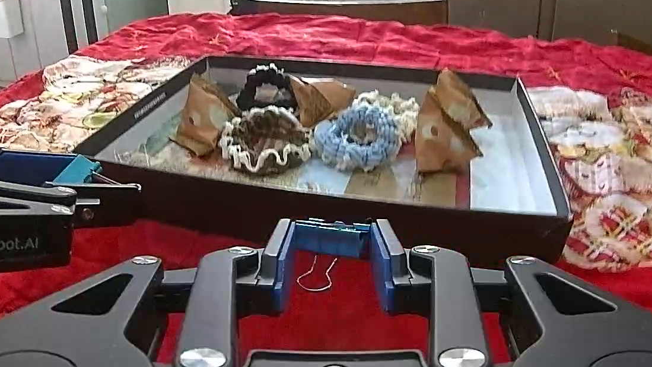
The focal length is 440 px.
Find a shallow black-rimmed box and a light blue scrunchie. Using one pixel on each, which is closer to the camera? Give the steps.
Shallow black-rimmed box: at (470, 222), depth ~ 21.4 cm
Light blue scrunchie: at (338, 149), depth ~ 31.2 cm
Depths: 21.4 < 31.2
Closer to the camera: shallow black-rimmed box
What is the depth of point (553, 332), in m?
0.058
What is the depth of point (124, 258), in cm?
23.6
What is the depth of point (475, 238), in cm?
21.7
